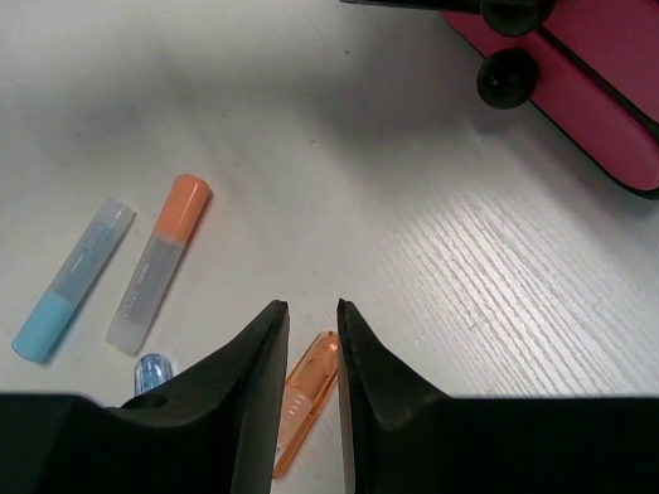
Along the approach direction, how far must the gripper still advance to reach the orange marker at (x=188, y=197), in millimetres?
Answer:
146 millimetres or so.
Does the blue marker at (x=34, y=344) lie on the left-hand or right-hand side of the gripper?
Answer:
Left!
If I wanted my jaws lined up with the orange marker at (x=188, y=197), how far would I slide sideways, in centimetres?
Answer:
Best guess: 8.7 centimetres left.
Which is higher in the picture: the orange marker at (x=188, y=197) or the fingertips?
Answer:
The orange marker at (x=188, y=197) is higher in the picture.
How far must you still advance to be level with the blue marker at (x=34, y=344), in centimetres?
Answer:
7.4 centimetres or so.
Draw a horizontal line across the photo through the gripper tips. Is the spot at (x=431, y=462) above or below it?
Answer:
In the photo, the spot at (x=431, y=462) is below the gripper tips.
